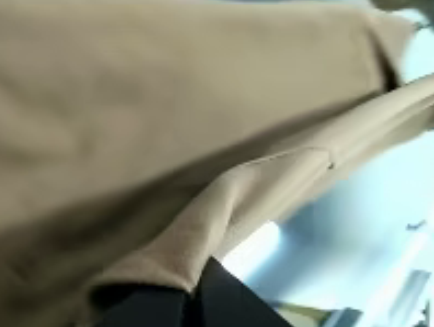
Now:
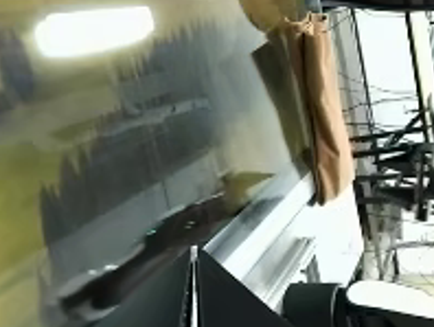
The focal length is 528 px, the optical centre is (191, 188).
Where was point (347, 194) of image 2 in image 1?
out of view
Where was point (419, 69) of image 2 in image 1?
out of view
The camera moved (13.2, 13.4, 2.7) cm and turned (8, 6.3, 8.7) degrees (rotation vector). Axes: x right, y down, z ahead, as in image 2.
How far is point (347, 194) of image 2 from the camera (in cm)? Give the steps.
Match in image 1: out of view, so can't triangulate
Estimated depth ≈ 114.2 cm
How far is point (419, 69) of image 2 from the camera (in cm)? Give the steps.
Match in image 1: out of view, so can't triangulate
Estimated depth ≈ 237.4 cm
